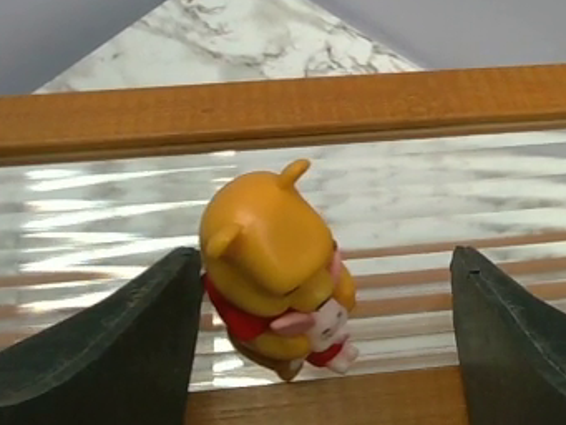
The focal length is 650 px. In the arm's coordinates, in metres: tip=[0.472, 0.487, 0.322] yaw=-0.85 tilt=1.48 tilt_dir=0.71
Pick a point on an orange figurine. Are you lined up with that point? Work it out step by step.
Orange figurine: pixel (278, 283)
Going straight down, the gripper lands at: (324, 263)
Gap right in the image ≈ -0.008 m
Gap up in the image ≈ -0.020 m
Image right, in the arm's axes = (cos(yaw), sin(yaw)) = (cos(-0.85), sin(-0.85)) = (0.660, -0.751)
Image up, in the arm's axes = (-sin(yaw), cos(yaw)) = (0.751, 0.660)
Move = gap right · image right + gap up · image up = -0.008 · (0.660, -0.751) + (-0.020) · (0.751, 0.660) = (-0.020, -0.007) m
New position = tip + move = (0.472, 0.487) + (-0.020, -0.007) = (0.452, 0.480) m
Length of the move = √((-0.020)² + (-0.007)²) = 0.021 m
Lined up (within 0.02 m)? 0.021 ≥ 0.02, so no
